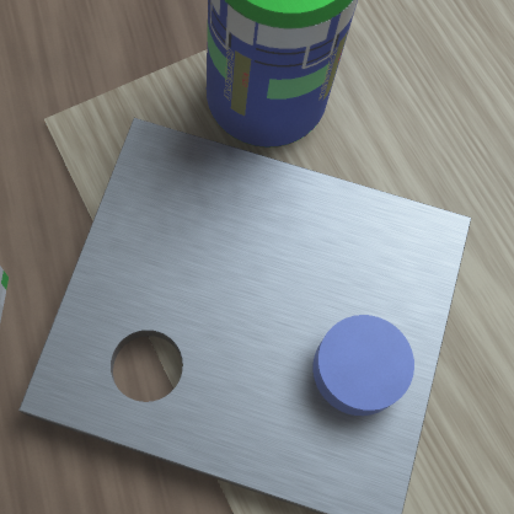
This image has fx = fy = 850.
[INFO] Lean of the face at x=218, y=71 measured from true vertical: 0°
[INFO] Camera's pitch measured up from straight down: 18°
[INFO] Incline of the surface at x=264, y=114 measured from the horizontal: 90°
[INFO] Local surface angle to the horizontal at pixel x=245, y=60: 90°
